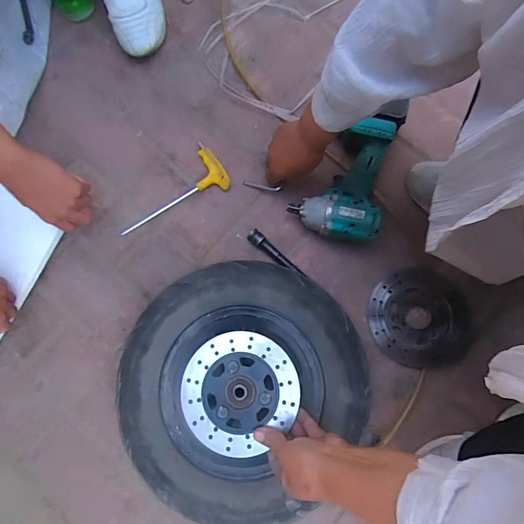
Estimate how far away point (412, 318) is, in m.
0.55
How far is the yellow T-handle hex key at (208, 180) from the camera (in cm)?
60.4
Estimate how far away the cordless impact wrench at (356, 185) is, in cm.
57.4
